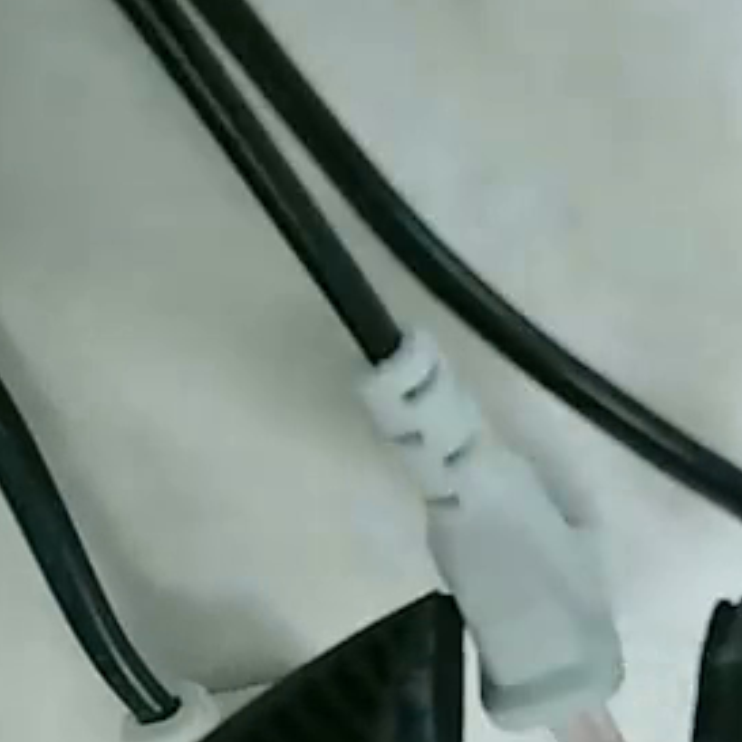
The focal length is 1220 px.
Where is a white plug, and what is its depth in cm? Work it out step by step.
Location: (520, 572)
Edges: (443, 578), (577, 525)
Apparent size = sqrt((577 - 443)^2 + (578 - 525)^2) = 144 px
Real size ≈ 1.5 cm
Distance from the camera = focal length * real size / apparent size = 1220 * 1.5 / 144 = 12.7 cm
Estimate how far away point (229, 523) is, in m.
0.140
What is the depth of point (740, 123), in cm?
10.2
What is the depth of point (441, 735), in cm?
12.4
